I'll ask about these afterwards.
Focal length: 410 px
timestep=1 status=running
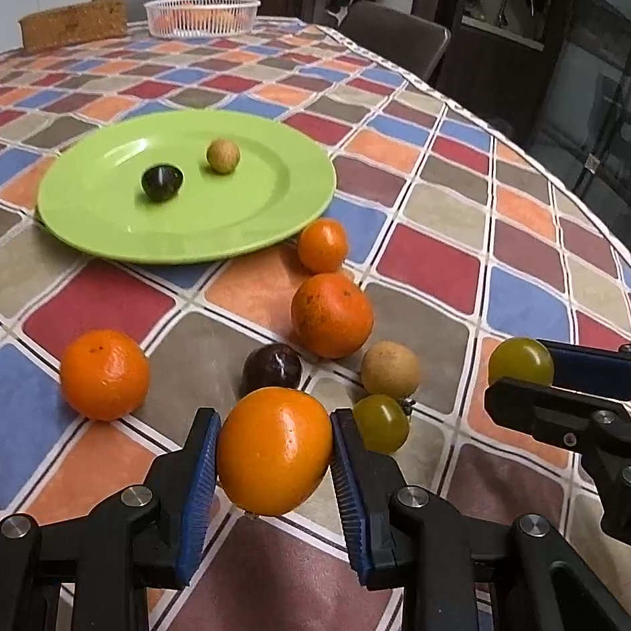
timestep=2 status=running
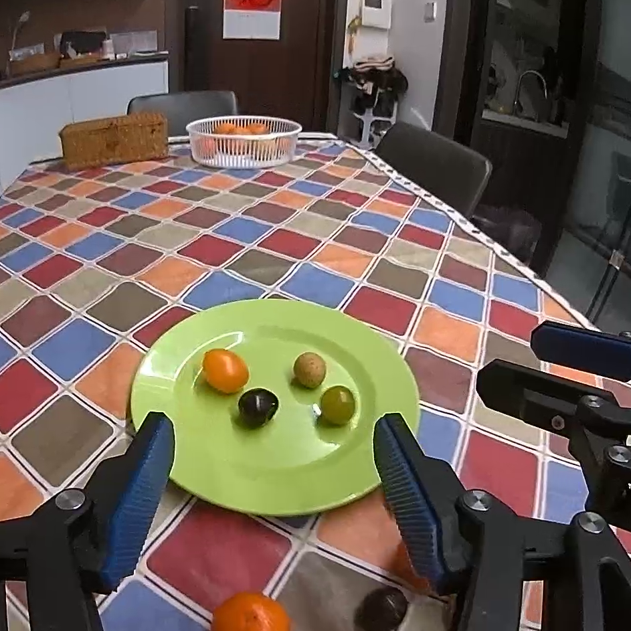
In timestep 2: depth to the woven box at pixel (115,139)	82.3 centimeters
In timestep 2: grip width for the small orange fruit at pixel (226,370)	3.6 centimeters
